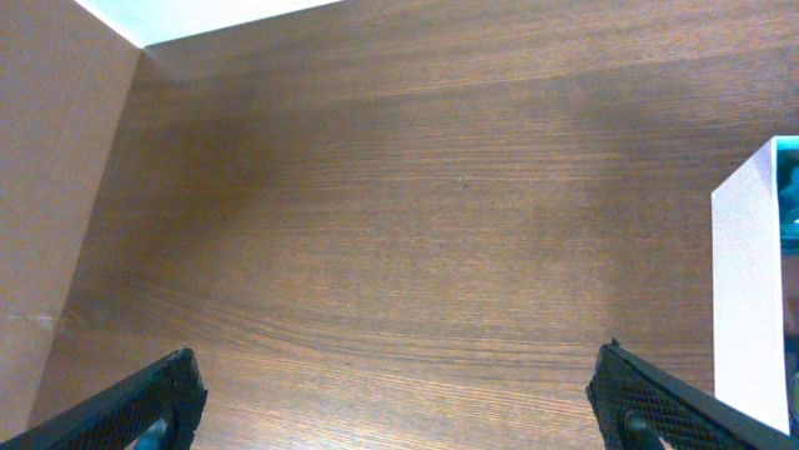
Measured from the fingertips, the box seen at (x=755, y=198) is 0.254 m away.
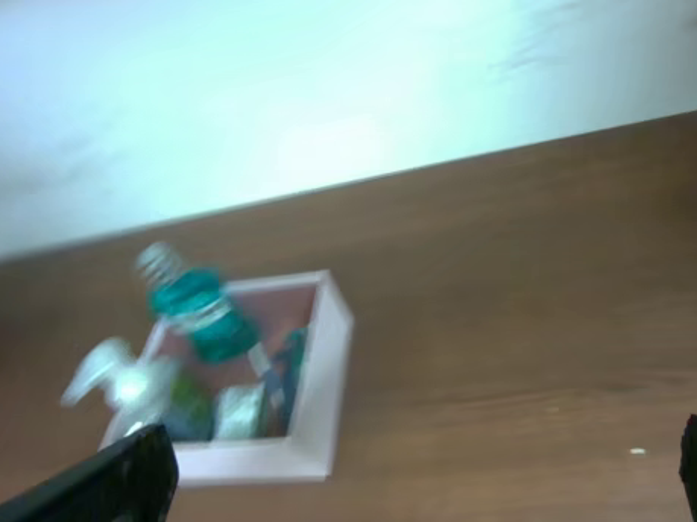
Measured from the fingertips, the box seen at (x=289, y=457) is 0.387 m away.
